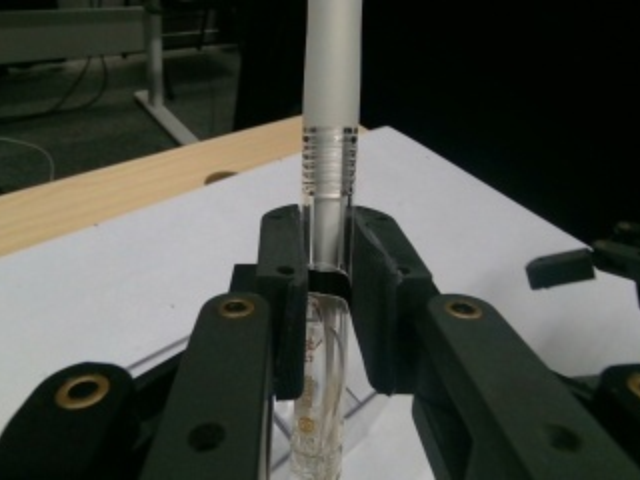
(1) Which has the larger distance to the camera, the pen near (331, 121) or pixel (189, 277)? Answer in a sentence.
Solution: That's pixel (189, 277).
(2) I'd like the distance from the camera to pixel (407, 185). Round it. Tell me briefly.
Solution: Roughly 0.49 m from the viewpoint.
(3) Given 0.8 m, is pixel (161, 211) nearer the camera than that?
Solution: yes
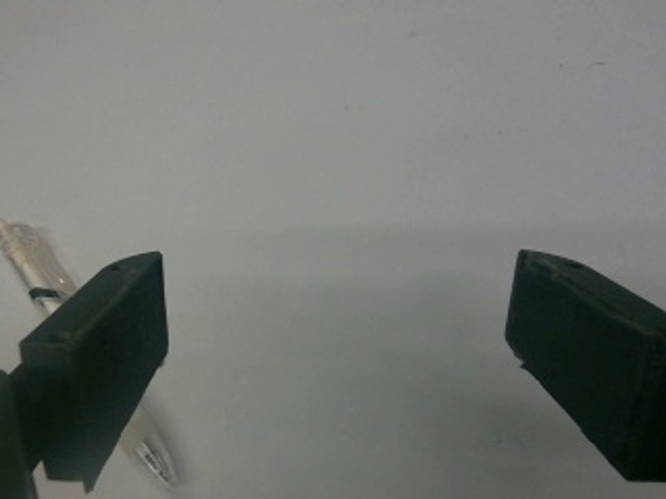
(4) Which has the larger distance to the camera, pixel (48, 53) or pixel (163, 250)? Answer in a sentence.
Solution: That's pixel (48, 53).
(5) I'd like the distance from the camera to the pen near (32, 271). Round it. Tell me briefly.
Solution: Roughly 0.18 m from the viewpoint.
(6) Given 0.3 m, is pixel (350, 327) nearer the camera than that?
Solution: yes
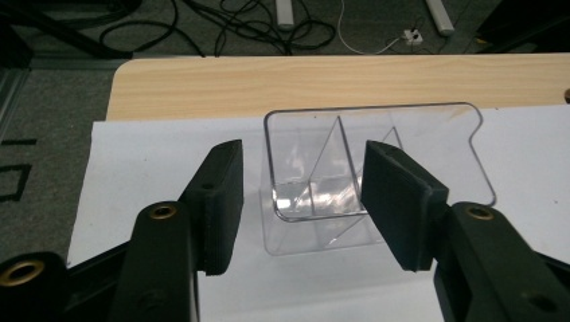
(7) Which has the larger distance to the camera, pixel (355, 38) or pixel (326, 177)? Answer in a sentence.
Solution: That's pixel (355, 38).
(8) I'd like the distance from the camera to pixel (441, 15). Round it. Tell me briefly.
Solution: Roughly 1.33 m from the viewpoint.
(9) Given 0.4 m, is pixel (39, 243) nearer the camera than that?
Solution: no
